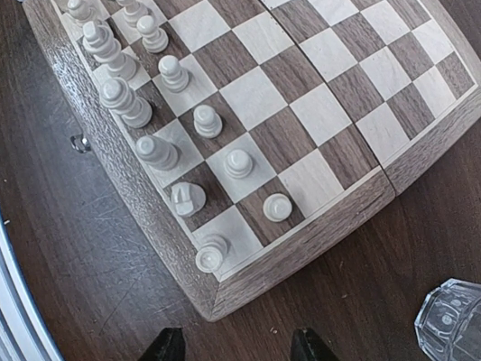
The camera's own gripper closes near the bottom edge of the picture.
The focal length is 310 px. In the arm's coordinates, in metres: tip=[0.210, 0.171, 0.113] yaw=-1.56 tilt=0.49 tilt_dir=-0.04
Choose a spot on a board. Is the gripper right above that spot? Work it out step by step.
Board: at (331, 72)
Going straight down, the gripper lands at: (234, 284)
Error right in the picture ≈ 0.063 m
Error up in the picture ≈ 0.128 m
Picture right, in the arm's axes = (cos(yaw), sin(yaw)) = (cos(-1.56), sin(-1.56)) = (0.011, -1.000)
Picture up, in the arm's axes = (-sin(yaw), cos(yaw)) = (1.000, 0.011)
Move = error right × picture right + error up × picture up = 0.063 × (0.011, -1.000) + 0.128 × (1.000, 0.011) = (0.129, -0.062) m
Target = tip + move = (0.210, 0.171) + (0.129, -0.062) = (0.339, 0.109) m
Distance to move = √(0.129² + (-0.062)²) = 0.143 m
Lined up (within 0.02 m)? 0.143 ≥ 0.02, so no
